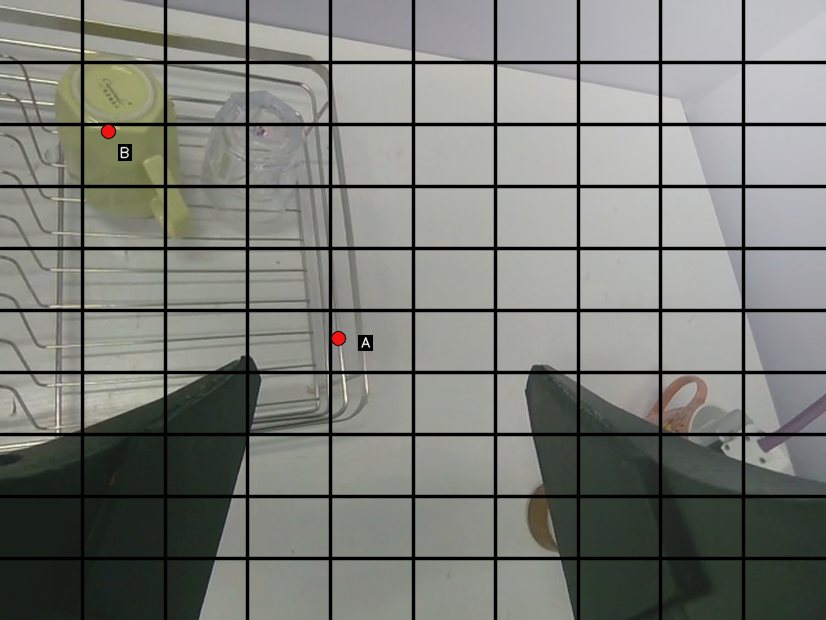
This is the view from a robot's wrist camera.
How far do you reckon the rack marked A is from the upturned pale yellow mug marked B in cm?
24.9 cm
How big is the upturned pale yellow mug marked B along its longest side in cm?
12.2 cm
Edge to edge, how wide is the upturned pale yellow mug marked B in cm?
7.6 cm
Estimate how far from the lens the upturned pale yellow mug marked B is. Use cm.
32.1 cm
